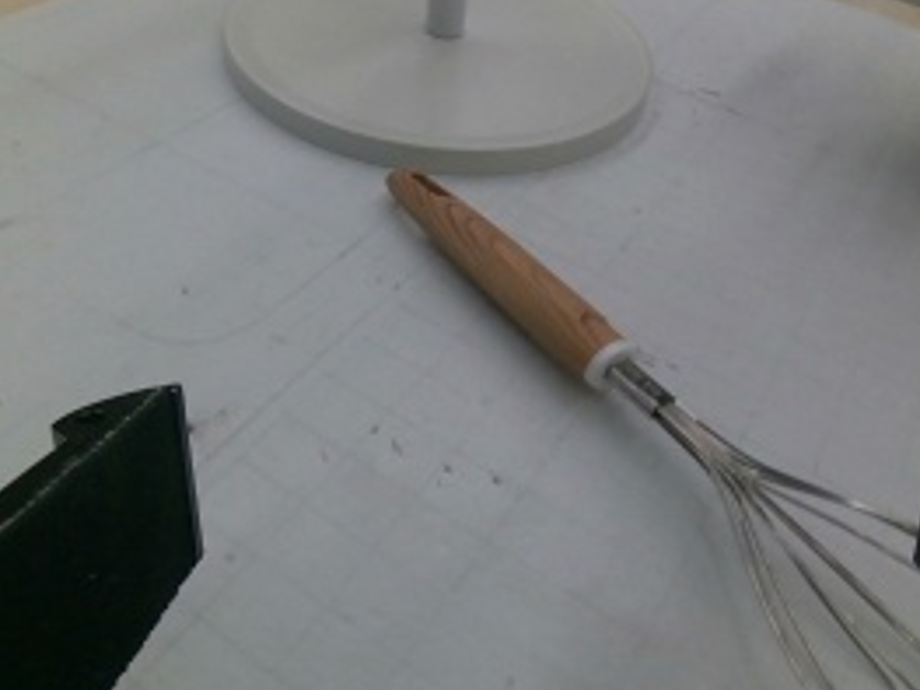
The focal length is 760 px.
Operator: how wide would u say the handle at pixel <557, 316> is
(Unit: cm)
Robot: 1.9cm
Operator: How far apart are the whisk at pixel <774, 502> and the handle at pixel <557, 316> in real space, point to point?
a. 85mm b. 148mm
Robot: a
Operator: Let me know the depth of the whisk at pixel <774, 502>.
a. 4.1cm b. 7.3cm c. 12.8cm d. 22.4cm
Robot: d
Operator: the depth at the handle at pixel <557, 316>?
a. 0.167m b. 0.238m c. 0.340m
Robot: b
